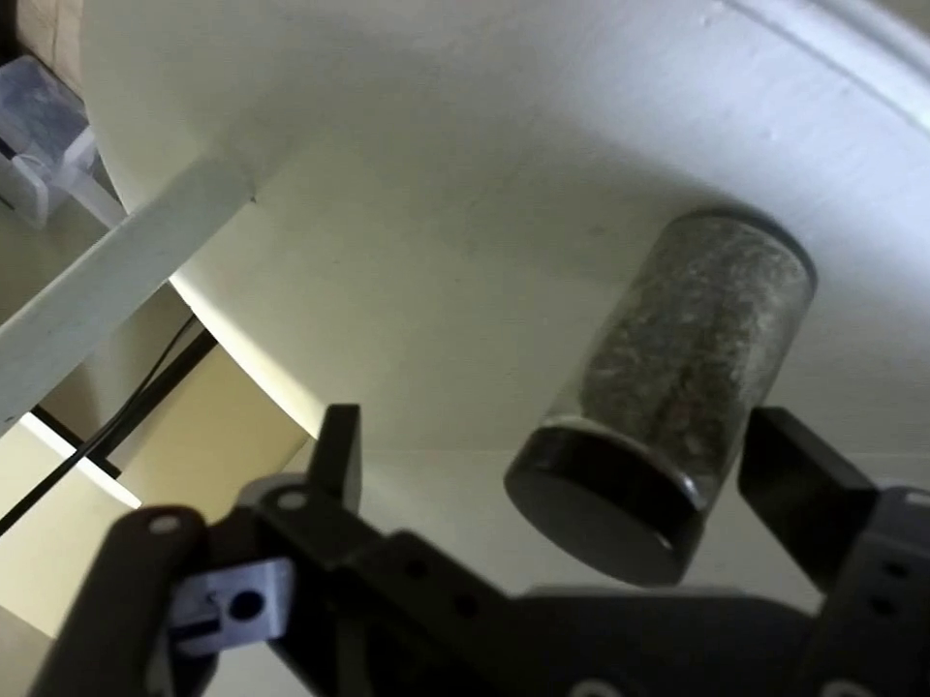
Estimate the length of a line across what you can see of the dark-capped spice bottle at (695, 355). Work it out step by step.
True span: about 10.1 cm
Endpoints: (574, 557), (774, 225)
Apparent span = sqrt((774 - 574)^2 + (557 - 225)^2) = 388 px
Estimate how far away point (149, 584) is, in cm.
9.3
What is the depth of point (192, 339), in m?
2.464
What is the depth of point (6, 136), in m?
2.165
